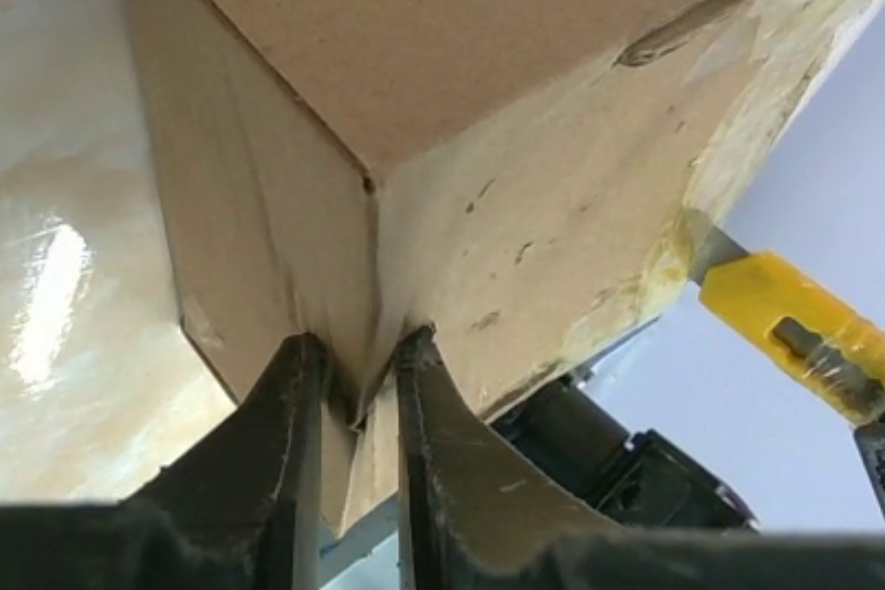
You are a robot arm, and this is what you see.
gripper advance needed to reach the yellow handle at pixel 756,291 ... 3.2 cm
the box at pixel 487,5 horizontal offset from tool tip ... 1.4 cm to the right
